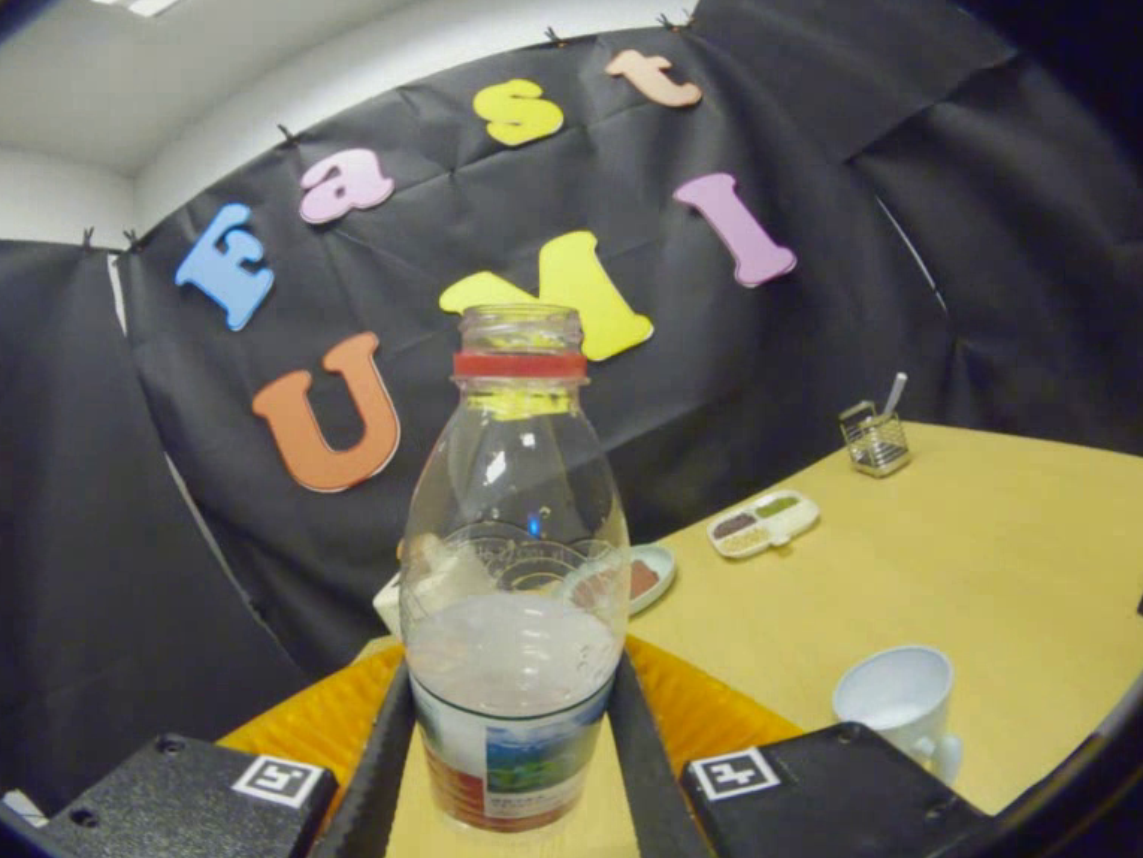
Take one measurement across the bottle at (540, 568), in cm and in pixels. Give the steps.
Real span ≈ 5.2 cm
Edge pixels: (402, 568), (628, 568)
Span in pixels = 628 - 402 = 226 px
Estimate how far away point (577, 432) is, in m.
0.107
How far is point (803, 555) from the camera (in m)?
0.525
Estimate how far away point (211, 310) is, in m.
0.963
